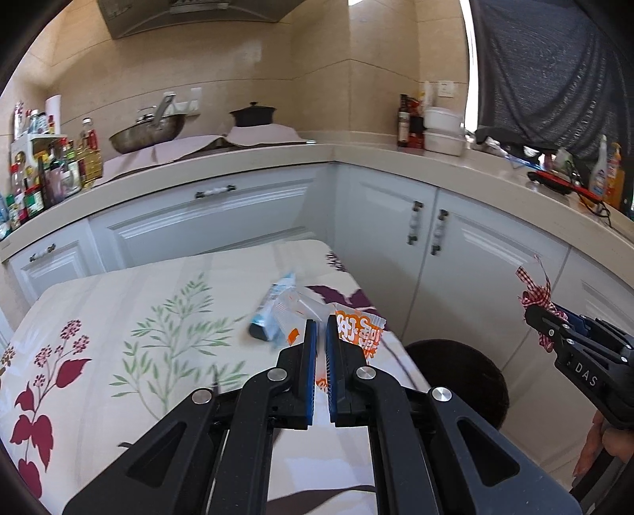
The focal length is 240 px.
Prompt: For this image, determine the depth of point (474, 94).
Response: Around 74.2 centimetres.

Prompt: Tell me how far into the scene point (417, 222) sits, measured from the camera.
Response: The depth is 59.0 centimetres.

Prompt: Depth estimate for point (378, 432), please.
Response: The camera is 5.2 centimetres from point (378, 432).

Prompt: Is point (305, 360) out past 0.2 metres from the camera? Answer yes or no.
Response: no

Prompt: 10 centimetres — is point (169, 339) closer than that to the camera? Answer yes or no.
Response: no

